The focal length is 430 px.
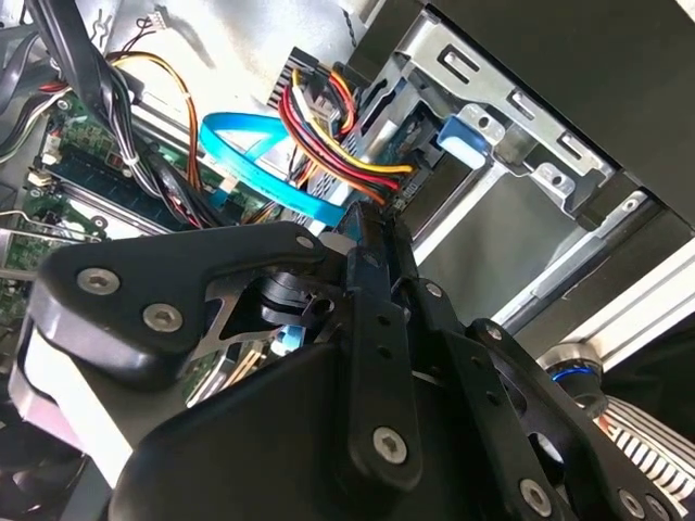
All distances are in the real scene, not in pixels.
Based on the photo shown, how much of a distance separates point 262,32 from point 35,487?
351 millimetres

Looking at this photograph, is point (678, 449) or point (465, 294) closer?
point (465, 294)

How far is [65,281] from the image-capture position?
0.067 metres

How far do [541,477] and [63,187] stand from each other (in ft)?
1.066

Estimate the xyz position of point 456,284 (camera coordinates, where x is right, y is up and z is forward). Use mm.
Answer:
(64, -15, 250)

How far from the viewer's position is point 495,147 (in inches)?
5.93

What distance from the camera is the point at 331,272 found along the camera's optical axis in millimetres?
117

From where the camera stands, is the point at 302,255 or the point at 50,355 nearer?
the point at 50,355

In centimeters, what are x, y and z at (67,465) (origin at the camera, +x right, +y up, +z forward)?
(-21.5, -16.0, 33.0)

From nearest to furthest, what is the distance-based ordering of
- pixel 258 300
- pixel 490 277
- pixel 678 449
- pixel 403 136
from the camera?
pixel 258 300 → pixel 403 136 → pixel 490 277 → pixel 678 449

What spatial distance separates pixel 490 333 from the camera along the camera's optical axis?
11.7cm

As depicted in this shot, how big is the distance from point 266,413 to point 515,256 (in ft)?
0.585

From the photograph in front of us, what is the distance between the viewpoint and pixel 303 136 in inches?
5.82

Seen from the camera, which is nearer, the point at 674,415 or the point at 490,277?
the point at 490,277

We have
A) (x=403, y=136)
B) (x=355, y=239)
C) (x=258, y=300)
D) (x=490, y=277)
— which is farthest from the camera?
(x=490, y=277)

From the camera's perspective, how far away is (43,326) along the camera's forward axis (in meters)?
0.067

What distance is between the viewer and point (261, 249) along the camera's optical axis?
0.099 meters

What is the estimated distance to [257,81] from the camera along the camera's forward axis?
27.9 centimetres

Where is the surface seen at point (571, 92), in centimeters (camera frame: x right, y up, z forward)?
(6.3, 4.6, 11.9)

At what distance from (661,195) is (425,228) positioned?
0.254 ft

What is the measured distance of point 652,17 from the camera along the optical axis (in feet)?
0.357

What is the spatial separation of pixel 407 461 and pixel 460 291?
7.51 inches

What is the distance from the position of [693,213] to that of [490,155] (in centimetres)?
6.9
